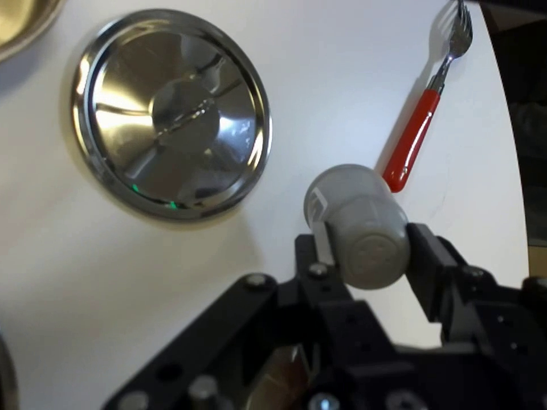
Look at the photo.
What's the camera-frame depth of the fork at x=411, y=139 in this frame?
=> about 29 cm
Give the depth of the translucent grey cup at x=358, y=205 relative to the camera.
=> about 16 cm
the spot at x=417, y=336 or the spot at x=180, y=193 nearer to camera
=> the spot at x=180, y=193
